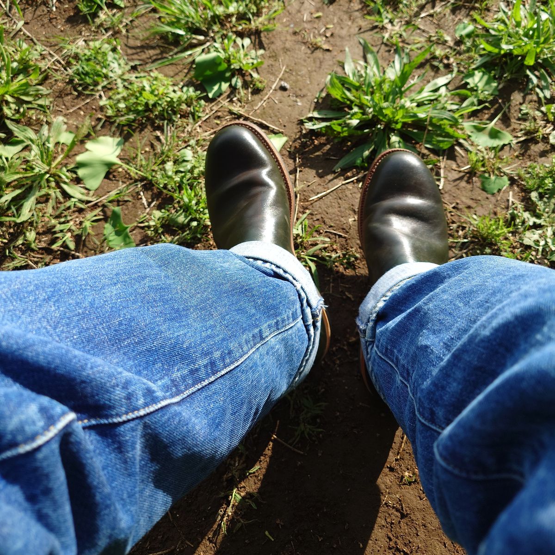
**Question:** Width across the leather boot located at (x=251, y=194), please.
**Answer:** ~9.6 cm

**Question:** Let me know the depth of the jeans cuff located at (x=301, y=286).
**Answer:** ~52.3 cm

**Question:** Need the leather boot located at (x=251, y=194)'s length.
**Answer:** ~28.0 cm

